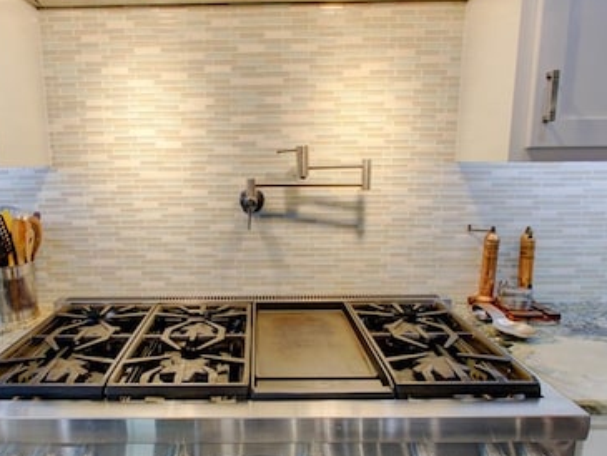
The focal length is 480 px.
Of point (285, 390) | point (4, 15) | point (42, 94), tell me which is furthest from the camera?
point (42, 94)

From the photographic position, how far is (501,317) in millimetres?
1396

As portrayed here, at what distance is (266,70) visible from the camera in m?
1.45

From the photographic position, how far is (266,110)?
1471mm

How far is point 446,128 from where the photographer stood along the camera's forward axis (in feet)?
5.04

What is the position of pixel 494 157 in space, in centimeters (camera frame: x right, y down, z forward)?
(47, -17, 129)

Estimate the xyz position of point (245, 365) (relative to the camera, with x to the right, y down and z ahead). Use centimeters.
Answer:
(-13, 30, 104)

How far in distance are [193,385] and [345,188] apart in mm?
808

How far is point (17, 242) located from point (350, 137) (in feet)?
3.30

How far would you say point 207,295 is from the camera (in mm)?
1533

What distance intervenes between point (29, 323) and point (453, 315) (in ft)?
4.03

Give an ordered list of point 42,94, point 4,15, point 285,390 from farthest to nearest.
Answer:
point 42,94
point 4,15
point 285,390

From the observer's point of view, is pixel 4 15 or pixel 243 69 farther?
pixel 243 69

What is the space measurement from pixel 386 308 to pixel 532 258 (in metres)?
0.47

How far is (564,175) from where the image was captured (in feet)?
5.15

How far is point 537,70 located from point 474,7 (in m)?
0.36

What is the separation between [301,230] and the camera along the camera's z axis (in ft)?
5.04

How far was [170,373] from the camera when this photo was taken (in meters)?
1.00

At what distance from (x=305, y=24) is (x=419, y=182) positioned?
0.58 meters

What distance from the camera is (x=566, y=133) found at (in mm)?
1182

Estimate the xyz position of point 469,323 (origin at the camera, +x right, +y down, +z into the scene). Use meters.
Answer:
(0.46, 0.27, 1.40)

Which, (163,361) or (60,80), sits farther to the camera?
(60,80)

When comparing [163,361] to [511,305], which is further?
[511,305]
